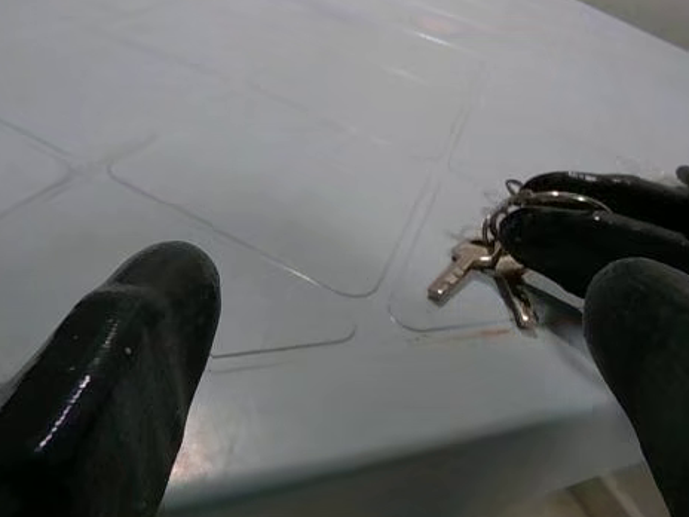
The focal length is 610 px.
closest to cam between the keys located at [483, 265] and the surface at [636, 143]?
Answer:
keys located at [483, 265]
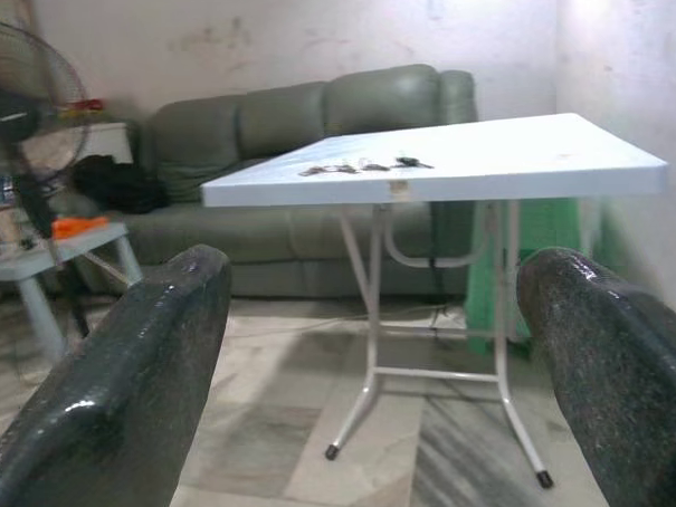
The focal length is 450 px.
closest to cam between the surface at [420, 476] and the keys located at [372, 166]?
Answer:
keys located at [372, 166]
